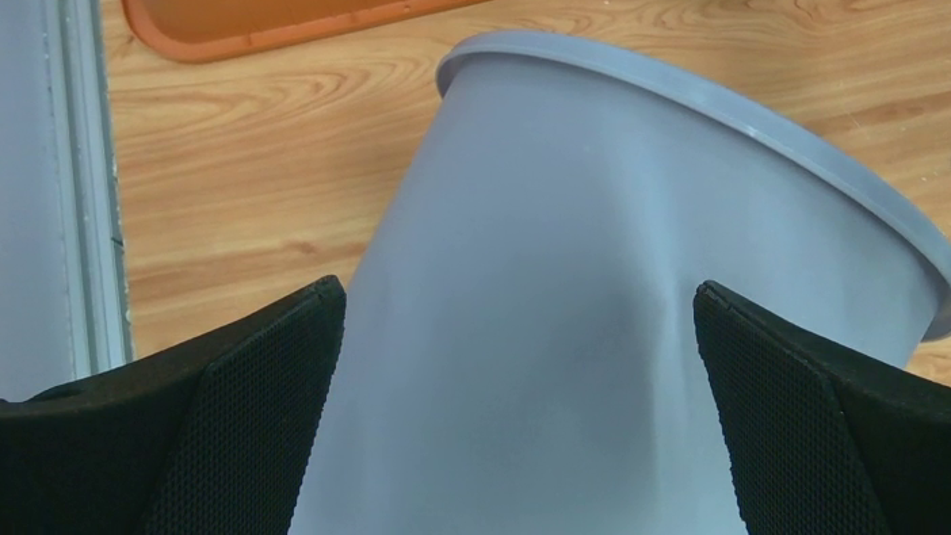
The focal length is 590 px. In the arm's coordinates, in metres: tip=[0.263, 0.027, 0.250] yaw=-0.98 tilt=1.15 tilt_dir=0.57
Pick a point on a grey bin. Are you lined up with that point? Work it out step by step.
Grey bin: pixel (611, 186)
Where the gripper would land if lowered straight down: (513, 299)
Error right in the picture ≈ 0.026 m
Error up in the picture ≈ 0.032 m
Picture right, in the arm's axes = (cos(yaw), sin(yaw)) = (cos(-0.98), sin(-0.98)) = (0.557, -0.830)
Picture up, in the arm's axes = (-sin(yaw), cos(yaw)) = (0.830, 0.557)
Move = error right · picture right + error up · picture up = 0.026 · (0.557, -0.830) + 0.032 · (0.830, 0.557) = (0.041, -0.004) m
New position = tip + move = (0.263, 0.027) + (0.041, -0.004) = (0.304, 0.023) m
Length of the move = √(0.041² + (-0.004)²) = 0.041 m
Lined up (within 0.02 m)? 0.041 ≥ 0.02, so no
